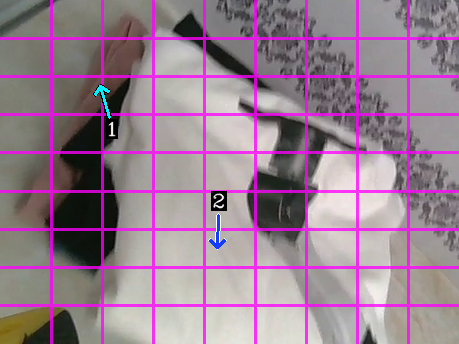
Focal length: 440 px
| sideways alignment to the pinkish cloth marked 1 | 134 mm left |
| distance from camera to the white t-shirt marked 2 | 263 mm |
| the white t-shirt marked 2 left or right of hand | left |
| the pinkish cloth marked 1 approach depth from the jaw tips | 250 mm |
